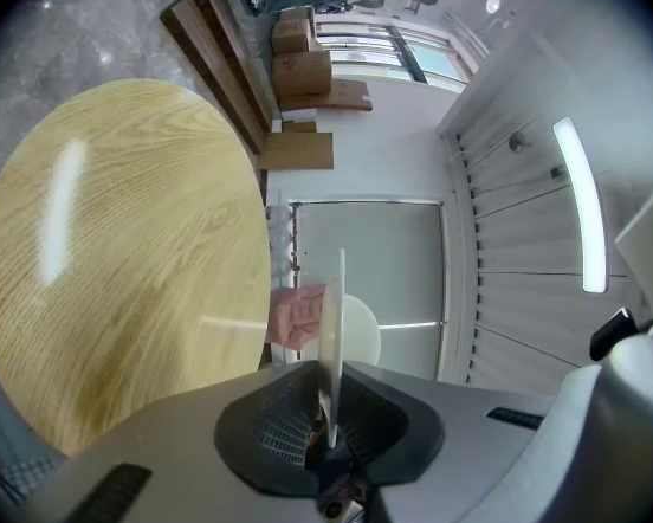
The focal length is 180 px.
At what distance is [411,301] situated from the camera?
7.238 ft

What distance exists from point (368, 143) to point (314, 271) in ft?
6.144

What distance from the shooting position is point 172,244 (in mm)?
177

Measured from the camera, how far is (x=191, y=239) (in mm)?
211

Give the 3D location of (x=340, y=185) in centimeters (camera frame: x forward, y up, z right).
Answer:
(216.4, 96.1, 17.0)

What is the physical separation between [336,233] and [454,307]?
1876 mm

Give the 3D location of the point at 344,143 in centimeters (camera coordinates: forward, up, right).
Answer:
(218.4, 158.6, 24.6)

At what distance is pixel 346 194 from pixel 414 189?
3.014ft

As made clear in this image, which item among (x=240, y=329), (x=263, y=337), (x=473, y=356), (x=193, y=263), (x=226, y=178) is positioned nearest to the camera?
(x=193, y=263)

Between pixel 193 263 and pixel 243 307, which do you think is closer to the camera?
pixel 193 263

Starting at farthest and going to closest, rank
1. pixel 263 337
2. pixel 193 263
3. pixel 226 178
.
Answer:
1. pixel 263 337
2. pixel 226 178
3. pixel 193 263

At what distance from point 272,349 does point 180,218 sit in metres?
2.173

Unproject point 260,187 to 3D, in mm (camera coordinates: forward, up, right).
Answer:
(2148, 958, -835)

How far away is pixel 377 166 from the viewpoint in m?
2.168

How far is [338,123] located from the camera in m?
2.194

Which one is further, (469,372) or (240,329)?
(469,372)

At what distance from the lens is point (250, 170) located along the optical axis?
395mm

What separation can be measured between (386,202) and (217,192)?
2.353m

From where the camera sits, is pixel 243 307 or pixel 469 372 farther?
pixel 469 372

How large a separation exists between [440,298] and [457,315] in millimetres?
322

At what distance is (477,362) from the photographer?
1744mm

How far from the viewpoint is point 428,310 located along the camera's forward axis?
2194mm

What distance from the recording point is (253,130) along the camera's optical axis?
1682 mm
